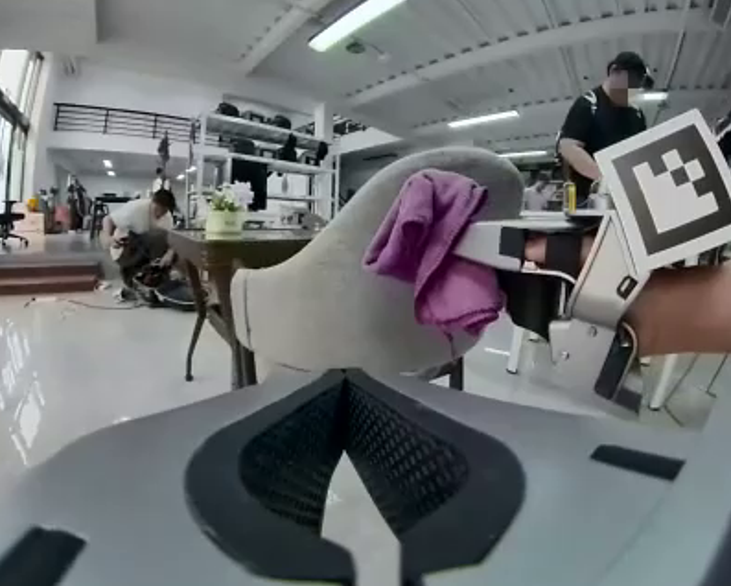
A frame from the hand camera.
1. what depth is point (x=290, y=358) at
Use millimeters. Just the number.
348
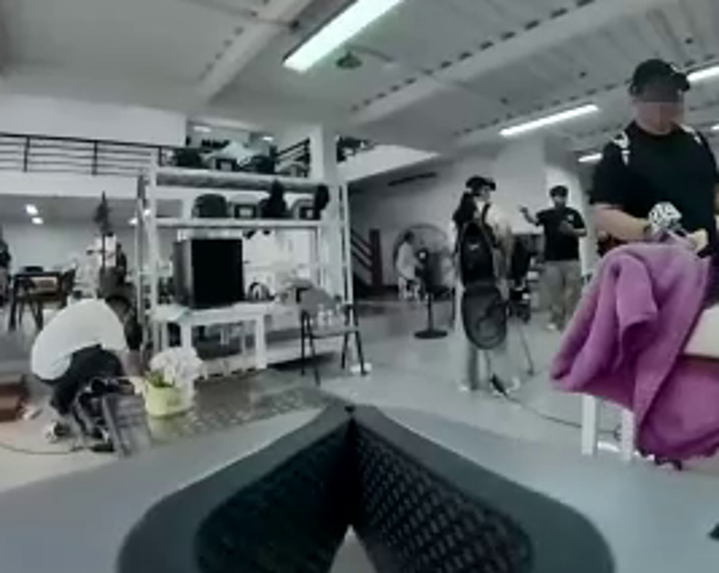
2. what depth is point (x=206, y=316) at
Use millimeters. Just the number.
2589
